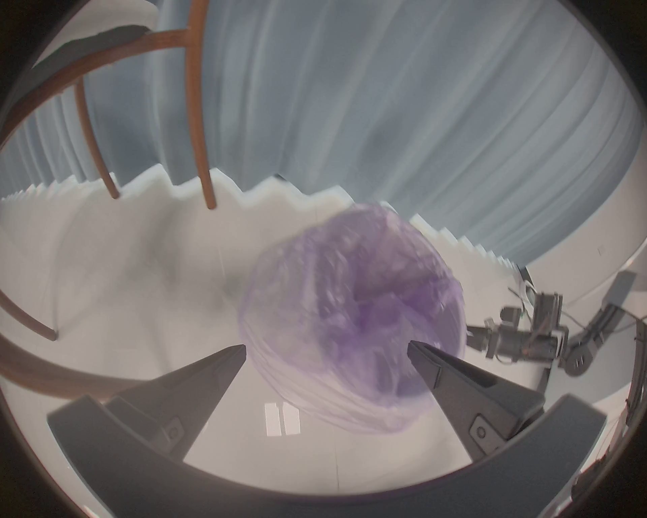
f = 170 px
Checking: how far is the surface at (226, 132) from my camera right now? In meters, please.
0.298
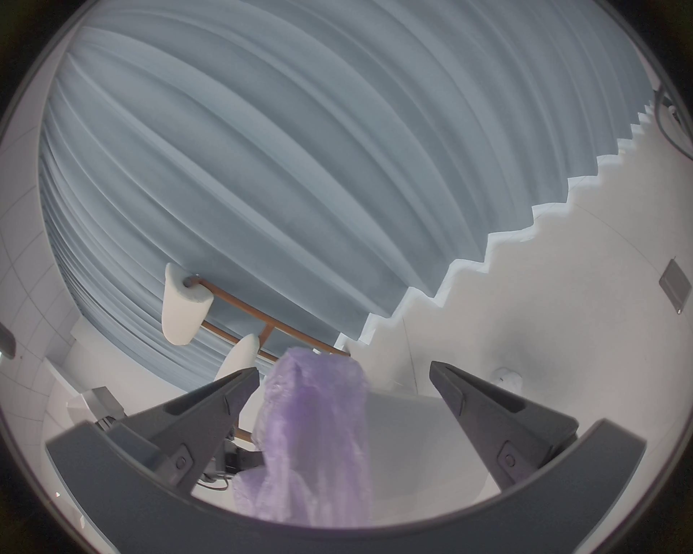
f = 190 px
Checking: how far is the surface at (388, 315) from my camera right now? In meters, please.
0.751
